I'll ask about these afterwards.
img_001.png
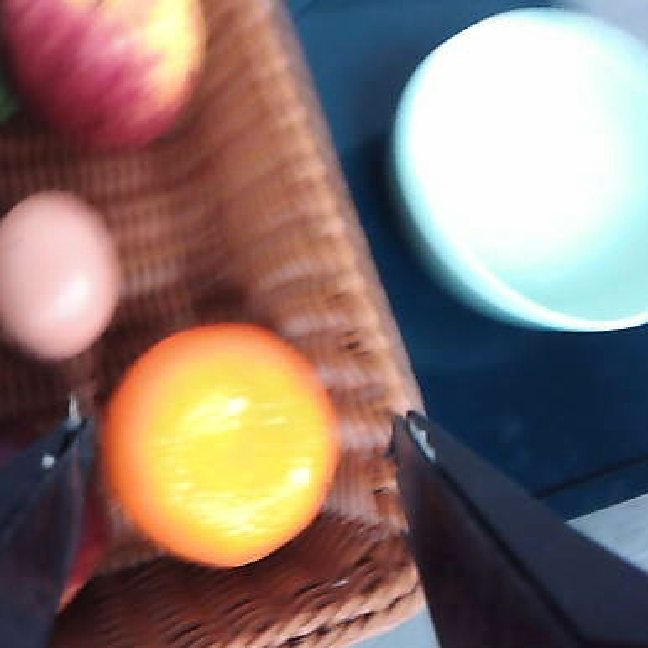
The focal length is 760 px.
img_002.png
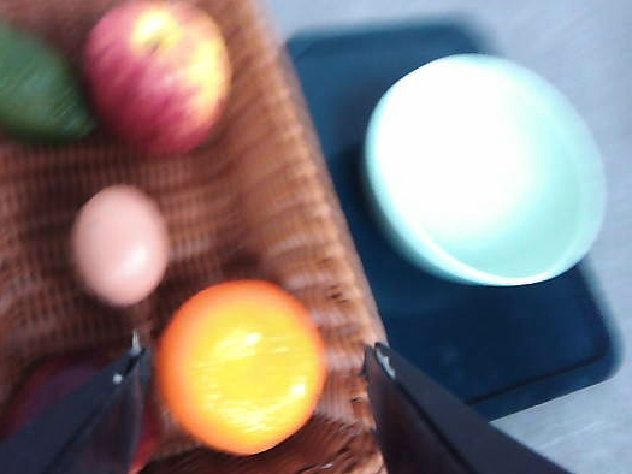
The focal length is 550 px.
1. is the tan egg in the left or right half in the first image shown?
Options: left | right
left
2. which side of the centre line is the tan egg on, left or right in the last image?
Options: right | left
left
